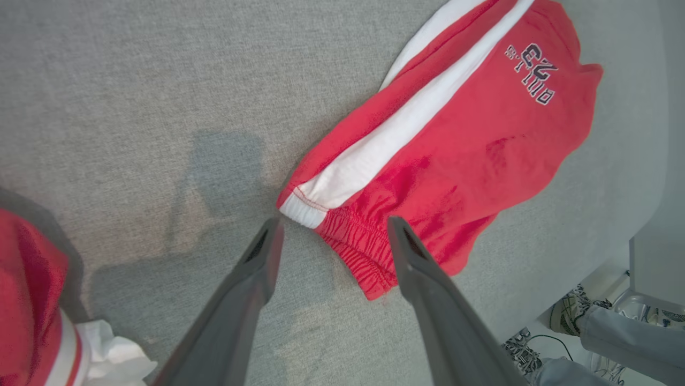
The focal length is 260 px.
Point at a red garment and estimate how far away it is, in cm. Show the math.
Position in the image: (454, 139)
Edge pixels: (385, 76), (518, 203)
Size in pixels = √((518 − 385)² + (203 − 76)²) = 184 px
Real size ≈ 15.1 cm
Distance = focal length × real size ÷ size in pixels = 260 × 15.1 ÷ 184 = 21.3 cm
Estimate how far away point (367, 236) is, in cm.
16.3
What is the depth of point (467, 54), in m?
0.182
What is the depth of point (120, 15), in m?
0.137
